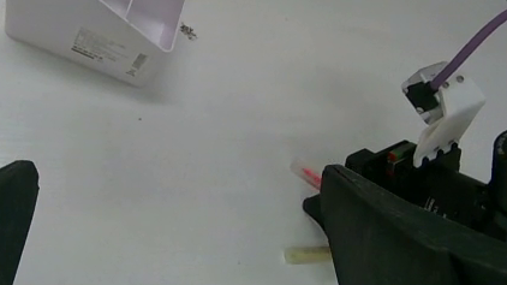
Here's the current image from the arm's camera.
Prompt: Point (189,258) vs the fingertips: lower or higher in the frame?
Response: Lower

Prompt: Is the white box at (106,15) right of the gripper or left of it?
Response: Left

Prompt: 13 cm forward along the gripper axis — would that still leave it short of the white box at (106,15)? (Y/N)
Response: Y

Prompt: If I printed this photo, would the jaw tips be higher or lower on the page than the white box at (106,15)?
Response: Lower

